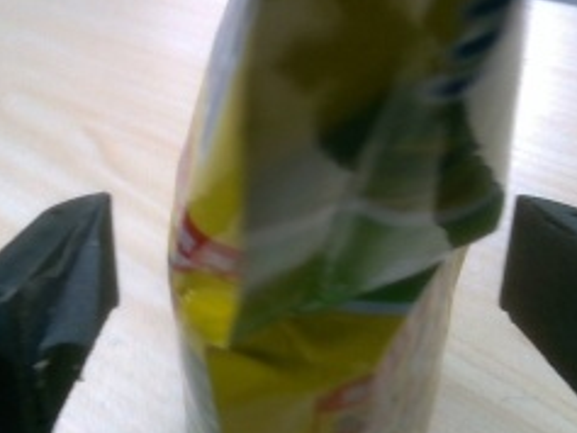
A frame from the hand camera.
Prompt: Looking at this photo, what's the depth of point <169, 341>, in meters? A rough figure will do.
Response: ~0.19 meters

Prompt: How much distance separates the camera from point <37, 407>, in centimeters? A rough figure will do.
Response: ~7 centimeters

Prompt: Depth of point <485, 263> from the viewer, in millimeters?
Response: ~214 millimeters

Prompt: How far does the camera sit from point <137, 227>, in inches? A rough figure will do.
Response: ~9 inches

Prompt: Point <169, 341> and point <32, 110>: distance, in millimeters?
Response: ~182 millimeters

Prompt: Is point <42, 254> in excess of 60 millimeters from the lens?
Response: yes

